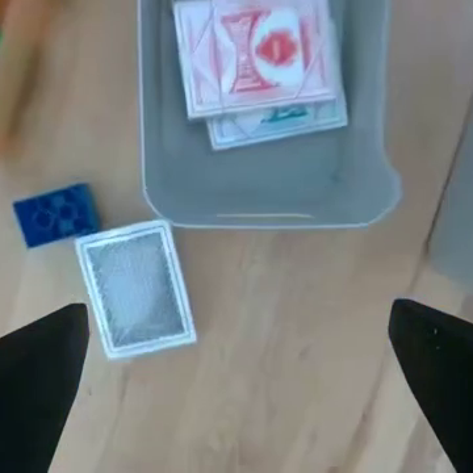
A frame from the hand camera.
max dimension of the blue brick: 2.1 inches.
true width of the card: 2.7 inches.
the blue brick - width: 1.3 inches.
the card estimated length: 3.8 inches.
